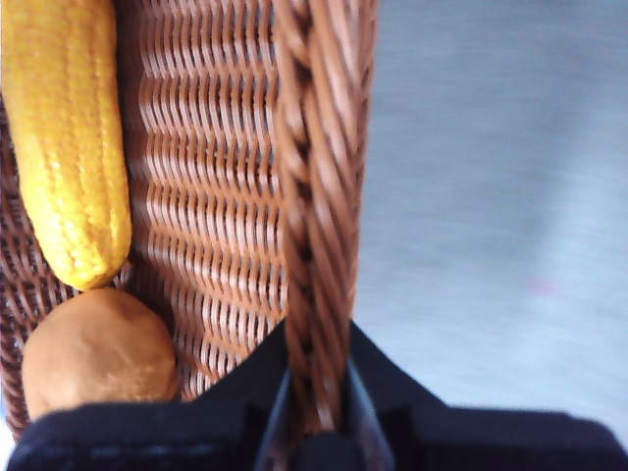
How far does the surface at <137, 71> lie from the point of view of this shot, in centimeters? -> It's roughly 19cm from the lens.
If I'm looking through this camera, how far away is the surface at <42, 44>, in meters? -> 0.17m or so.
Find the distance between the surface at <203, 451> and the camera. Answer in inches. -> Depth: 2in.
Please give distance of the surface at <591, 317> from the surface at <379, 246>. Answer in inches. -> That's roughly 5in.
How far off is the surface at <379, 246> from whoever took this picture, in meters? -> 0.28m.
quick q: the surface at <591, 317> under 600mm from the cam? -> yep
